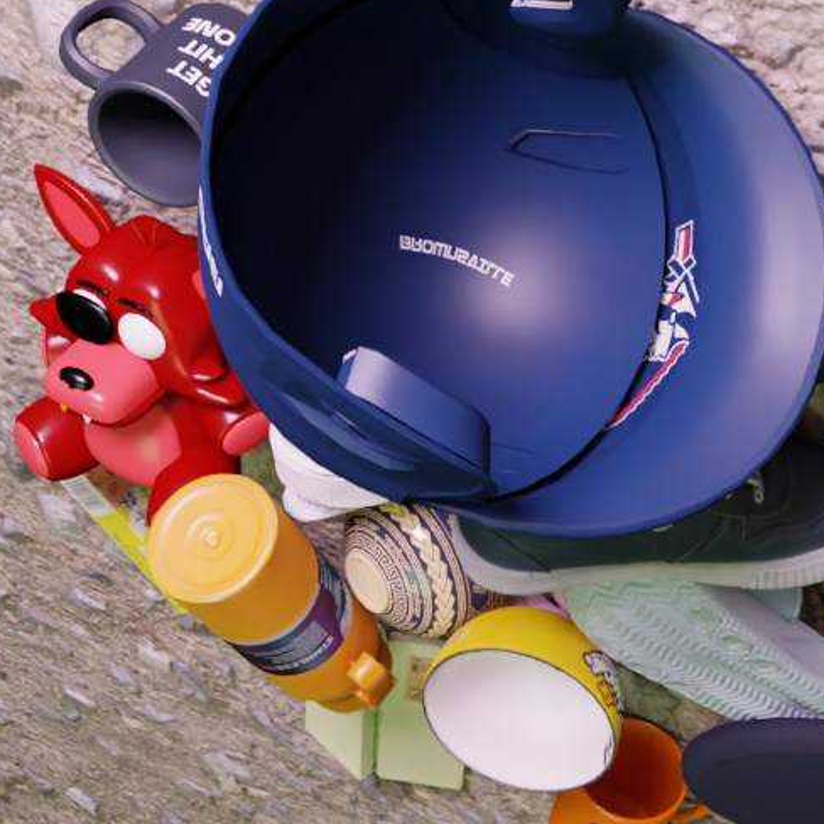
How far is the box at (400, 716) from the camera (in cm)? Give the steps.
Edge pixels: (305, 704), (462, 787)
Physical size ≈ 12.8 cm
Size in pixels = √((462 - 305)² + (787 - 704)²) = 178 px
Focal length ≈ 1550 px
Distance from the camera = focal length × physical size / size in pixels = 1550 × 12.8 / 178 = 111.5 cm
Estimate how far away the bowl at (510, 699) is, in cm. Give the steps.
Edge pixels: (422, 700), (621, 700)
Physical size ≈ 11.6 cm
Size in pixels = 621 - 422 = 199 px
Distance from the camera = focal length × physical size / size in pixels = 1550 × 11.6 / 199 = 90.4 cm
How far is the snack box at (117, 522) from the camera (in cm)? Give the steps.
Edge pixels: (63, 481), (149, 575)
Physical size ≈ 8.9 cm
Size in pixels = √((149 - 63)² + (575 - 481)²) = 127 px
Distance from the camera = focal length × physical size / size in pixels = 1550 × 8.9 / 127 = 108.6 cm
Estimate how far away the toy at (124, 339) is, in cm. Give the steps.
Edge pixels: (37, 165), (154, 513)
Physical size ≈ 21.3 cm
Size in pixels = √((154 - 37)² + (513 - 165)²) = 367 px
Distance from the camera = focal length × physical size / size in pixels = 1550 × 21.3 / 367 = 90.0 cm
